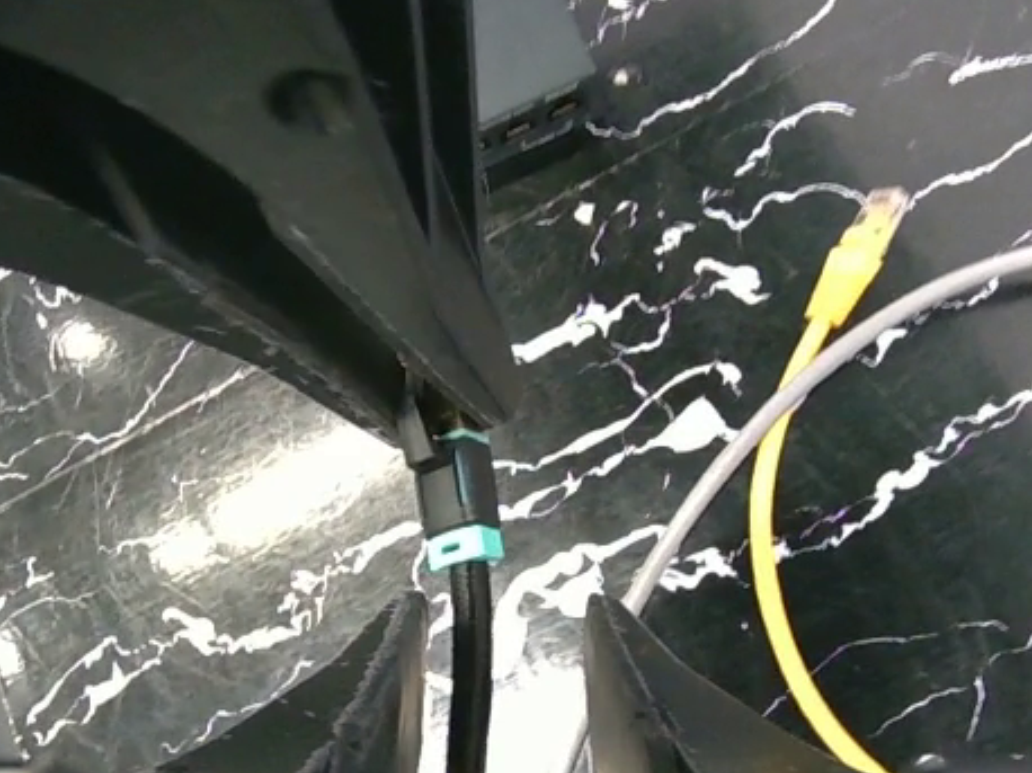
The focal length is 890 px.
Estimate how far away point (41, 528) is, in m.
0.32
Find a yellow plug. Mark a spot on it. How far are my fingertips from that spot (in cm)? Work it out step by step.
Where the fingertips would meet: pixel (503, 616), depth ≈ 14.9 cm
Yellow plug: pixel (852, 264), depth ≈ 25.7 cm
Forward = object depth - fingertip depth = 25.7 - 14.9 = 10.8 cm
Right of the fingertips ≈ 10.1 cm
Down from the fingertips ≈ -8.8 cm
Straight-line distance = sqrt(forward^2 + right^2 + down^2) = sqrt(10.8^2 + 10.1^2 + (-8.8)^2) = 17.2 cm
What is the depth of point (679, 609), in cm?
26.5
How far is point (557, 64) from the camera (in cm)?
27.2
